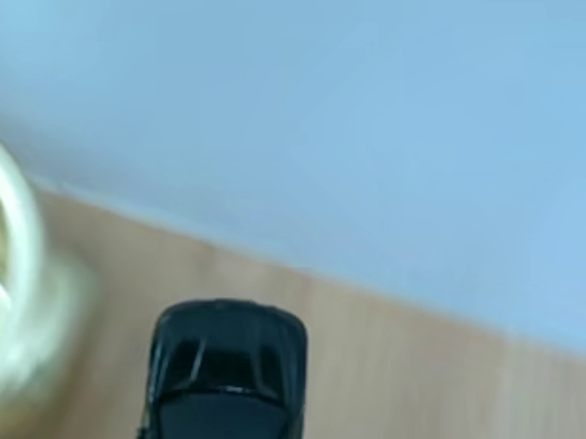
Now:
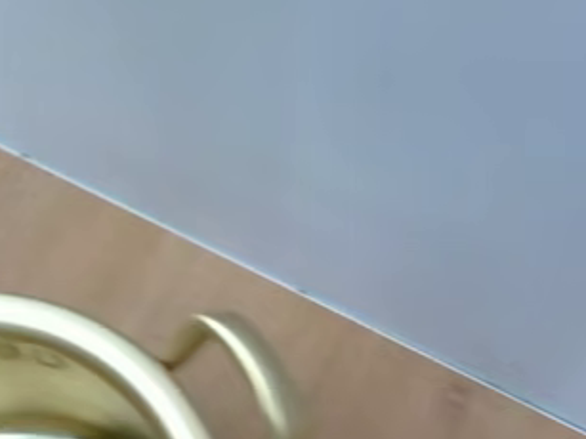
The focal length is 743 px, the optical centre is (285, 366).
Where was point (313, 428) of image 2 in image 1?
[78, 299]
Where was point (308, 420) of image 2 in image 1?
[73, 293]
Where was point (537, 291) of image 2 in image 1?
[225, 126]
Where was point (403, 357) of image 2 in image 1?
[156, 233]
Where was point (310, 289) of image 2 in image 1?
[67, 185]
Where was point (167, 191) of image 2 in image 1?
out of view
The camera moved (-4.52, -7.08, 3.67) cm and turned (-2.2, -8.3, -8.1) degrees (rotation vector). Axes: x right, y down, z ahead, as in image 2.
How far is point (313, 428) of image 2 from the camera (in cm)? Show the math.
Same point in image 1: (78, 299)
Lens distortion: small
With the camera's turn undone = (78, 299) rotated by (2.2, 8.3, 8.1) degrees = (202, 252)
Shift in y = 252 - 428 = -176 px
Pixels from centre = 252 - 366 = -114 px
Depth = (focal length * move down - pixels from centre * move ahead) / shift = (743 * (-7.08) - (-114) * 3.67) / (-176) = (-5260.44 - (-418.38)) / (-176) = -4842.06 / (-176) = 27.5 cm
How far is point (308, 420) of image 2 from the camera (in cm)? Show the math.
Same point in image 1: (73, 293)
Lens distortion: small
With the camera's turn undone = (73, 293) rotated by (2.2, 8.3, 8.1) degrees = (198, 246)
Shift in y = 246 - 420 = -174 px
Pixels from centre = 246 - 366 = -120 px
Depth = (focal length * move down - pixels from centre * move ahead) / shift = (743 * (-7.08) - (-120) * 3.67) / (-174) = (-5260.44 - (-440.4)) / (-174) = -4820.04 / (-174) = 27.7 cm
